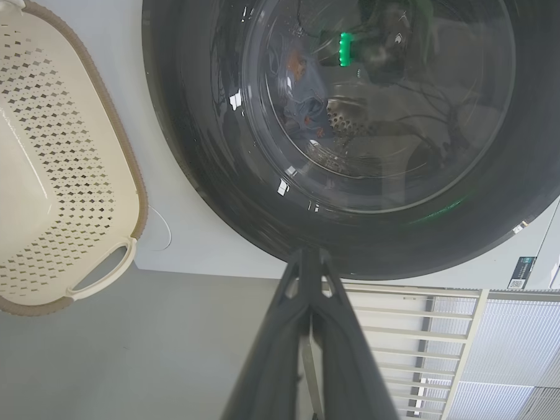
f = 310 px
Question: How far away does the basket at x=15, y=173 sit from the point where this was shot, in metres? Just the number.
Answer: 0.426

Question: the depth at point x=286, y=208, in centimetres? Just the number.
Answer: 39.5

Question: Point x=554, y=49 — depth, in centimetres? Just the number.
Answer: 22.6

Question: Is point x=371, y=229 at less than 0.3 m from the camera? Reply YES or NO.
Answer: NO

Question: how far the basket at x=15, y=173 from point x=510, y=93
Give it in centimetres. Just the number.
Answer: 59.0

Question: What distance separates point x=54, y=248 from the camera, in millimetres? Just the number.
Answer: 428

